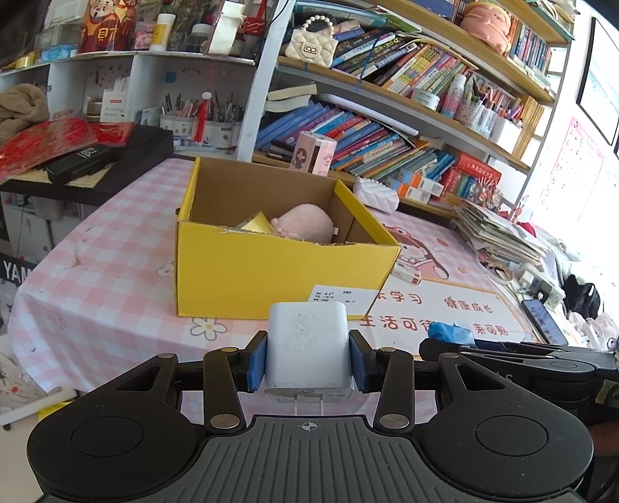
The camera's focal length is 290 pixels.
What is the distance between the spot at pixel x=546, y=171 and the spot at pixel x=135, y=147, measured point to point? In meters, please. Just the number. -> 1.733
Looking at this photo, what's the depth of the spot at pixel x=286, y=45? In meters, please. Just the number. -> 0.597
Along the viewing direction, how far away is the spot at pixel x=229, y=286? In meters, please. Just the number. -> 0.286
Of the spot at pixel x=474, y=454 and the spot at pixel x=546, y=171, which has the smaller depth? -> spot at pixel x=474, y=454
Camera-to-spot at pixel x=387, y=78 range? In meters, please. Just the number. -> 0.697
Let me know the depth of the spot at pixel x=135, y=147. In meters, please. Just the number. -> 0.575
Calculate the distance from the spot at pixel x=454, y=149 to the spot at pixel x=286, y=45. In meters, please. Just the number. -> 0.673
